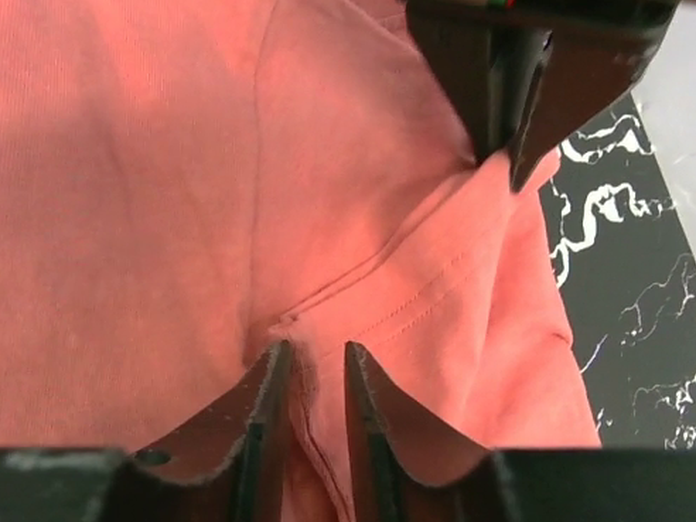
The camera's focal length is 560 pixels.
Comparing the spot at pixel (423, 420) and the spot at pixel (658, 190), the smaller distance from the camera belongs to the spot at pixel (423, 420).
Subtracting the depth of the spot at pixel (228, 169) from that of the spot at pixel (610, 338) gives 0.129 m.
The camera depth at the spot at pixel (423, 105) is 0.212 m.
The depth of the spot at pixel (16, 347) is 0.119 m.
As the crow flies, the spot at pixel (658, 190) to the spot at pixel (423, 420) is 0.334 m.
In this image, the depth of the spot at pixel (491, 40) is roughly 0.137 m.
